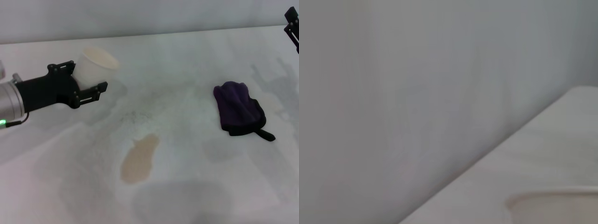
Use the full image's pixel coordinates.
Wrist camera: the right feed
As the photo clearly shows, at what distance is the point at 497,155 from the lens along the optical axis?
58.8 centimetres

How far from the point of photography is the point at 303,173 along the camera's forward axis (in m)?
0.368

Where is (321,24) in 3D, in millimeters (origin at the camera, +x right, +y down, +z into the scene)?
(-100, -69, 350)

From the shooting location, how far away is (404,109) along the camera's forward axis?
0.452 meters

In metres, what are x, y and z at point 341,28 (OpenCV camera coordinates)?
(-0.089, -0.070, 0.367)

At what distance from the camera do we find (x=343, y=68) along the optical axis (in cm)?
37.7

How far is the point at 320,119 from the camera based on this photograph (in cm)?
36.9

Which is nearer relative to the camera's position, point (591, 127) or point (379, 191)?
point (379, 191)

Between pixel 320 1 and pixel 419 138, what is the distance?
0.624 ft

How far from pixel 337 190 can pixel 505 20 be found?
31.8cm

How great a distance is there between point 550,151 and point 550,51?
0.688 ft

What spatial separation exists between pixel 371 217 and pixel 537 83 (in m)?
0.368

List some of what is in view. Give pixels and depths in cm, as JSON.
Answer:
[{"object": "pale wall", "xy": [425, 64], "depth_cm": 46.4}]

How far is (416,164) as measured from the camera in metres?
0.486

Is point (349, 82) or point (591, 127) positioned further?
point (591, 127)

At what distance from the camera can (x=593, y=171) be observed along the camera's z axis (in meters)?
0.529

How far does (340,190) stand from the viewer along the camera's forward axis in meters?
0.405
